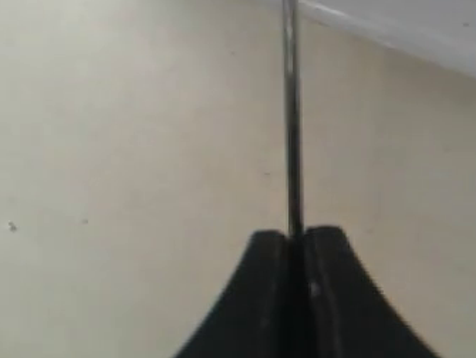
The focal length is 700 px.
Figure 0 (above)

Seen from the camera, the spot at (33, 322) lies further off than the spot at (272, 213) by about 3 inches.
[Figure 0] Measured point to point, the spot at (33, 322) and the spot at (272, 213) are 5 inches apart.
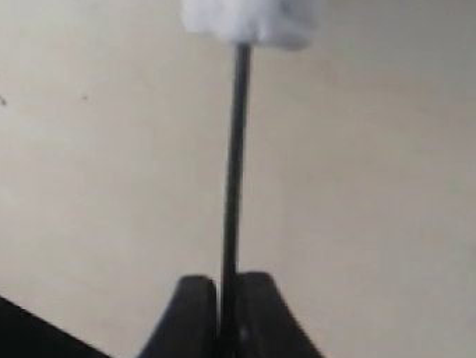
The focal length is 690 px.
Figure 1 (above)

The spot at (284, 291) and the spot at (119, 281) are 3 inches apart.
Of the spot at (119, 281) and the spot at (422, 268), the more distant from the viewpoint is the spot at (119, 281).
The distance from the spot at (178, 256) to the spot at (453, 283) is 3 inches.
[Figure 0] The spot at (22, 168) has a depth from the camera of 11 inches.
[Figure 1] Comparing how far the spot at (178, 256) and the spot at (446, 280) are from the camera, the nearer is the spot at (446, 280).
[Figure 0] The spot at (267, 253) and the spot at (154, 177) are 5 inches apart.
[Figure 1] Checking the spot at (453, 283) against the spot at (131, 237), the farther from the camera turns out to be the spot at (131, 237).
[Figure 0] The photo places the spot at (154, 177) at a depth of 9 inches.
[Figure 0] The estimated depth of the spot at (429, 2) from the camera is 7 inches.
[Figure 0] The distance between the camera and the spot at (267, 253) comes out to 4 inches.
